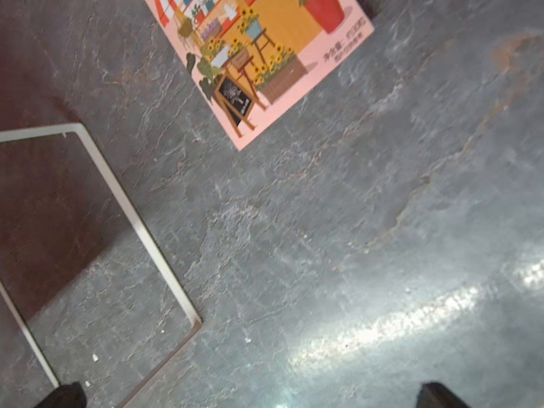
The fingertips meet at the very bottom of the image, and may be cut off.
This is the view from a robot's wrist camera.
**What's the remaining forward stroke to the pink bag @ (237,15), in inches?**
7.8 inches

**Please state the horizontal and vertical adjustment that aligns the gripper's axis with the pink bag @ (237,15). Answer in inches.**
left 0.3 inches, then up 3.4 inches

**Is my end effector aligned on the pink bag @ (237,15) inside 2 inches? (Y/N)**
N

